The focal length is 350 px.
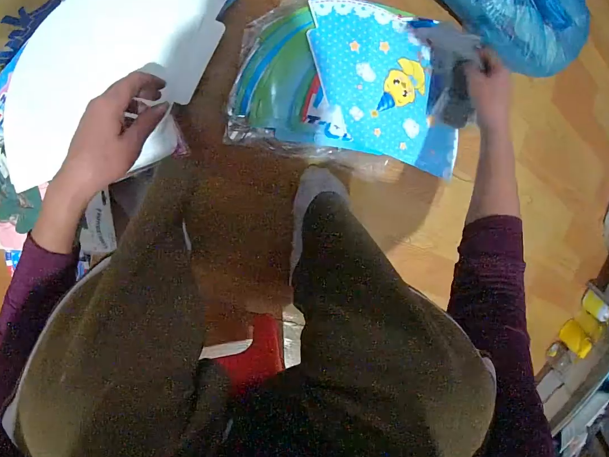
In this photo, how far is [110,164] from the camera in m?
0.26

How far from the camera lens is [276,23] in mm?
415

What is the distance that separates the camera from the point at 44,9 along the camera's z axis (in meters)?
0.32

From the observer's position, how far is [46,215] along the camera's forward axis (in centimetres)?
24.1

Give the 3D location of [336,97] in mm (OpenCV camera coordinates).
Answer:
(51, -184, 467)

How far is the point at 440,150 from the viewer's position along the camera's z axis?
53.3 cm

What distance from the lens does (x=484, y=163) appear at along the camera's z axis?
0.38 m

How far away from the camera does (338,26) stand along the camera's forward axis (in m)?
0.42

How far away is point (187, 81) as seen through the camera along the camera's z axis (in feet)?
1.21

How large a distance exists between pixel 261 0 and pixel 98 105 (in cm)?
29.4

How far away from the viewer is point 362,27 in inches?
16.78

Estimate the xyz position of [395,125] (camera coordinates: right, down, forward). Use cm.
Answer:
(14.5, -15.6, 50.5)

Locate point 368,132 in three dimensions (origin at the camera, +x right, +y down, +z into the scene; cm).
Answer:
(10.0, -14.1, 50.0)
